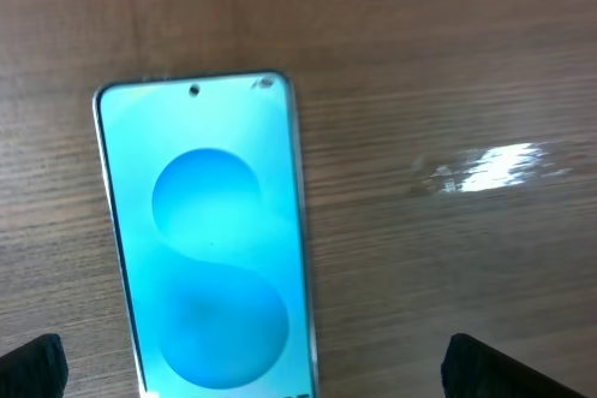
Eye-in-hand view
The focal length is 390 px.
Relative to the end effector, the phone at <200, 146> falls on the left.
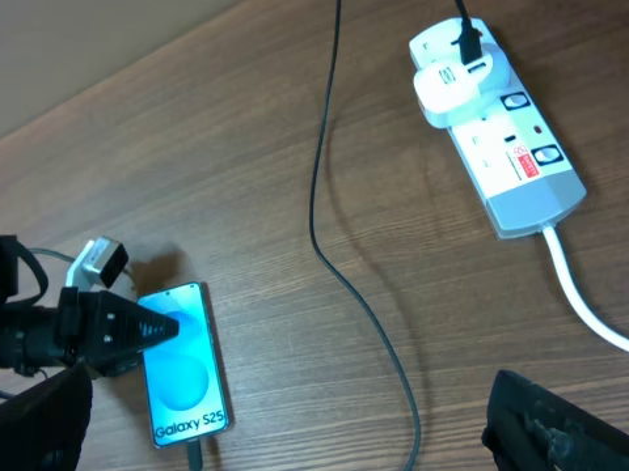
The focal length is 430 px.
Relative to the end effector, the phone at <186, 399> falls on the left.
